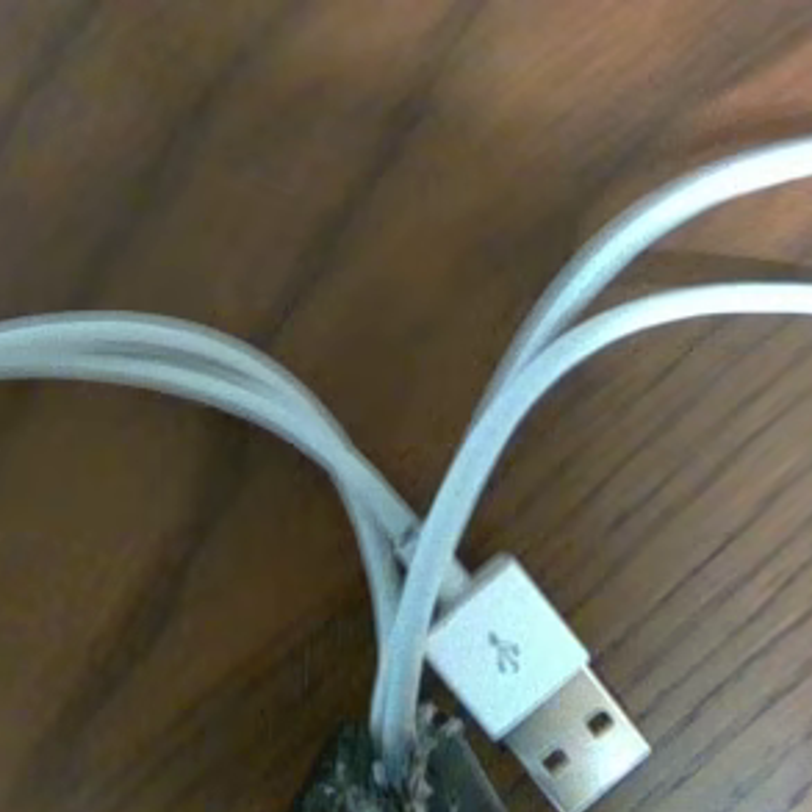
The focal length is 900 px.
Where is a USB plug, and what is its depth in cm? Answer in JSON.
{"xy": [508, 655], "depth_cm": 9.4}
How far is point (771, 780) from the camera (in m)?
0.098
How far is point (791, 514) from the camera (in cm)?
9.7
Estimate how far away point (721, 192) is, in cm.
9.5
